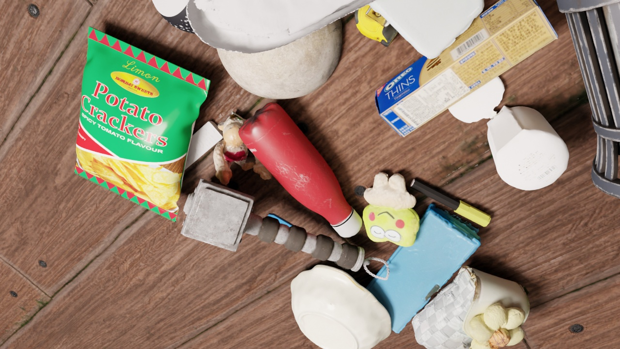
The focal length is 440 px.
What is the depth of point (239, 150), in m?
0.633
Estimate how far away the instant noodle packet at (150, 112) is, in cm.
68.0
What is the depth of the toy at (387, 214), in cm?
66.4
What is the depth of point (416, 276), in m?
0.692
